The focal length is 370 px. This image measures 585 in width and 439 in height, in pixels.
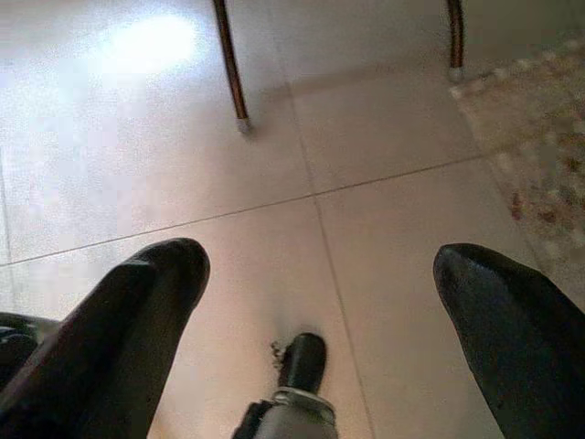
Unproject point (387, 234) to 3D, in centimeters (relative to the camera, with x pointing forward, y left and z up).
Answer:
(67.1, -16.9, -3.4)

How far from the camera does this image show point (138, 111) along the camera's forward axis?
0.73 m

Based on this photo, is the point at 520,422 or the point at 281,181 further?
the point at 281,181

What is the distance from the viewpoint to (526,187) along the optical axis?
0.69 metres

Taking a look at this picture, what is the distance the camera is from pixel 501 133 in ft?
2.31

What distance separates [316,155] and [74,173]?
46.9 centimetres

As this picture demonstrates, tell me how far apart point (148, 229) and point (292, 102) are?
1.192 ft

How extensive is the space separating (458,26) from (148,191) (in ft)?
2.09

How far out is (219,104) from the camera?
0.72 meters

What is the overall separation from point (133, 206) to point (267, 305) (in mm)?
312

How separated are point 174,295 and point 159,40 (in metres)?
0.81

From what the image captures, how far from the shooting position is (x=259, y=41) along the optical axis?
0.74 m

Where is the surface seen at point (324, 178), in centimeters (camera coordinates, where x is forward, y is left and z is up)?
(69.0, -5.6, 6.9)

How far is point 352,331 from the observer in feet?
2.11

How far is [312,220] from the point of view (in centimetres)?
67.8

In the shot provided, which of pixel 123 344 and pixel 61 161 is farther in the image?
pixel 61 161

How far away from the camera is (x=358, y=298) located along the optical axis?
25.63 inches

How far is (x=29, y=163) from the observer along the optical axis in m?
0.72

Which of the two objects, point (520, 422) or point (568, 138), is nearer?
point (520, 422)

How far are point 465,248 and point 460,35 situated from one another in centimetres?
70.5

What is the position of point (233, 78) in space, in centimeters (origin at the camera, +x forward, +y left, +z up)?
(63.5, 10.5, 23.8)
